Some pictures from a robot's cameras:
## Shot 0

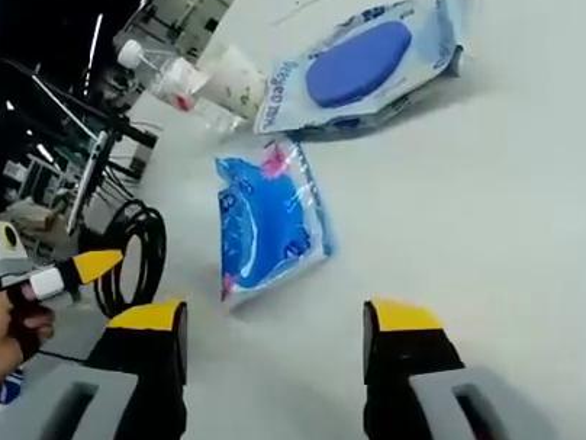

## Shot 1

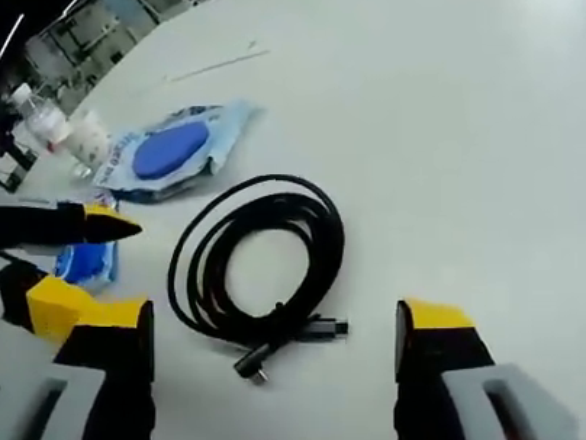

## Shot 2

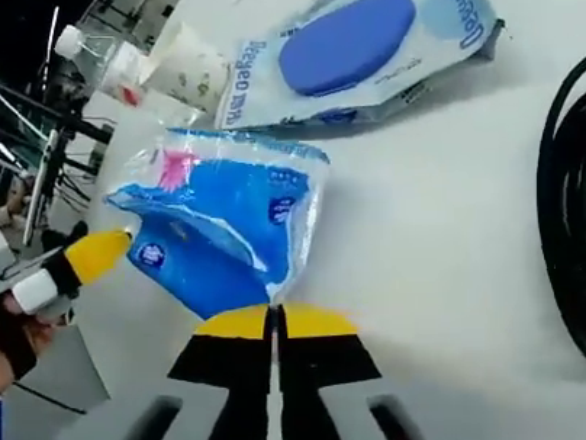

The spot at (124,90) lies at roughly 24.7 cm from the camera.
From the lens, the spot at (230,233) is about 13.8 cm away.
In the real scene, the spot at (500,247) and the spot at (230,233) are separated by 11.6 cm, point to point.
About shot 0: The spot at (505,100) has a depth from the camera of 13.0 cm.
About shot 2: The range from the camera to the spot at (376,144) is 15.2 cm.
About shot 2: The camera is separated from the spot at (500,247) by 10.0 cm.
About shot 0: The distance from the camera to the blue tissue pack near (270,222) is 23.2 cm.
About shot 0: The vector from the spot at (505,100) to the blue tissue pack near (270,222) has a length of 18.0 cm.
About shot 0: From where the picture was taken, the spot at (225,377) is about 22.3 cm away.
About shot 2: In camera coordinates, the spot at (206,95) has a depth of 24.1 cm.
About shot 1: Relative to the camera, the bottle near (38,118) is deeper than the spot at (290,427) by 16.6 cm.
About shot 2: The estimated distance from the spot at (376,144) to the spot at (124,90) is 24.5 cm.
